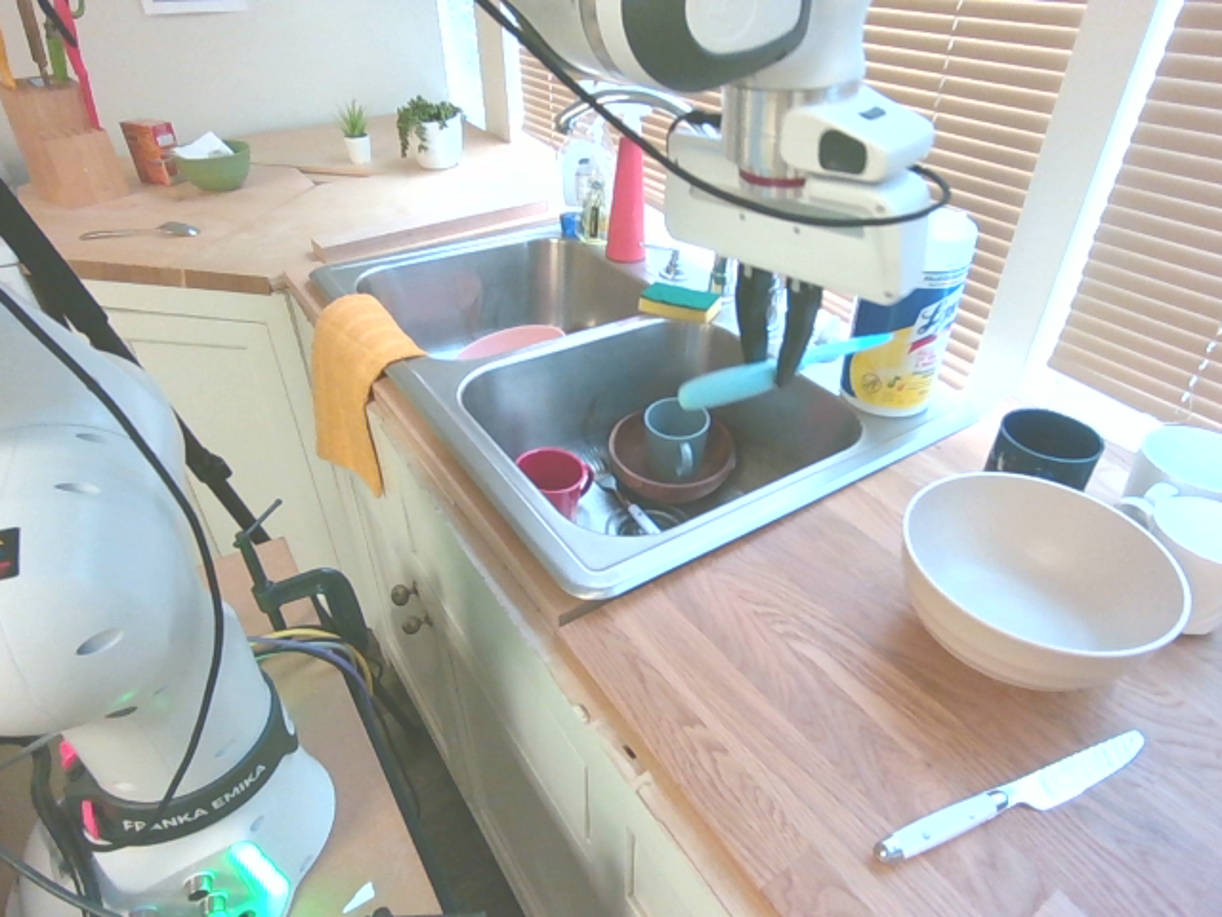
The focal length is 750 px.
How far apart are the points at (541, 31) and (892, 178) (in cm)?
22.9
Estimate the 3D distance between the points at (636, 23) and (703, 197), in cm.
18.4
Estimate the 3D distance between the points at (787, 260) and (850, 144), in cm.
9.8
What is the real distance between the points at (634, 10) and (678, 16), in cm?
2.2
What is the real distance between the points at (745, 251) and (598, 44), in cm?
18.3
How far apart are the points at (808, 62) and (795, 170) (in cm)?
6.4
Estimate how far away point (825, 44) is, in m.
0.43
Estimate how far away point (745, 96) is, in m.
0.45
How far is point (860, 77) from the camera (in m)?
0.45
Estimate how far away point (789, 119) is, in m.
0.44
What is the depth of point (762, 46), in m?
0.39
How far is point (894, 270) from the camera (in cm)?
46.1
